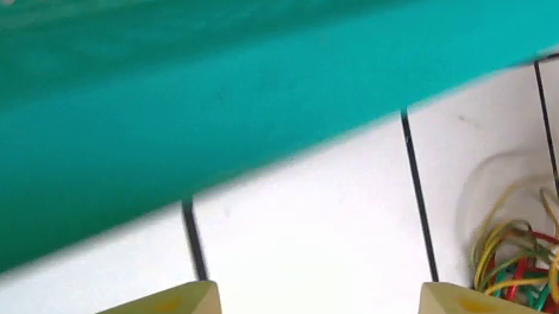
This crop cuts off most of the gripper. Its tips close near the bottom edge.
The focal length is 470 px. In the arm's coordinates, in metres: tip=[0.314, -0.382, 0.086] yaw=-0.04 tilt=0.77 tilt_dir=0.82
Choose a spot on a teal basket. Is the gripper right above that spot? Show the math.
Teal basket: at (176, 57)
Where the gripper would land: (198, 253)
Gap right in the image: about -0.039 m
Gap up in the image: about 0.037 m
Image right, in the arm's axes = (cos(yaw), sin(yaw)) = (cos(-0.04), sin(-0.04)) = (0.999, -0.040)
Image up, in the arm's axes = (-sin(yaw), cos(yaw)) = (0.040, 0.999)
Move = gap right * image right + gap up * image up = -0.039 * (0.999, -0.040) + 0.037 * (0.040, 0.999) = (-0.037, 0.039) m
Target = tip + move = (0.314, -0.382) + (-0.037, 0.039) = (0.277, -0.343) m
Distance to move = sqrt((-0.037)^2 + 0.039^2) = 0.054 m
Lined up (within 0.02 m)? 0.054 >= 0.02, so no
